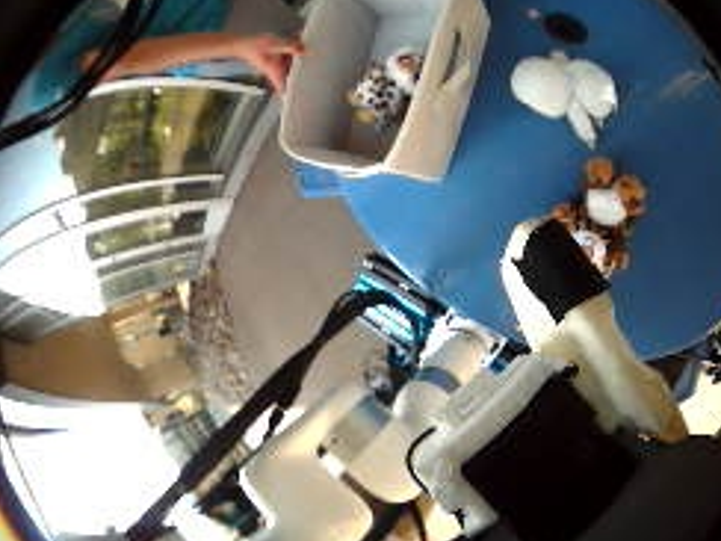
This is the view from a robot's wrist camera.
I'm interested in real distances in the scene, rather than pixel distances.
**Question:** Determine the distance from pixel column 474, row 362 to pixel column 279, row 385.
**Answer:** 34 centimeters

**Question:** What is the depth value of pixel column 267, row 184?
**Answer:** 216 centimeters

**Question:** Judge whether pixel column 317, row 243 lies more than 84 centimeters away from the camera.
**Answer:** yes

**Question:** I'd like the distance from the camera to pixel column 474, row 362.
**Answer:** 37 centimeters

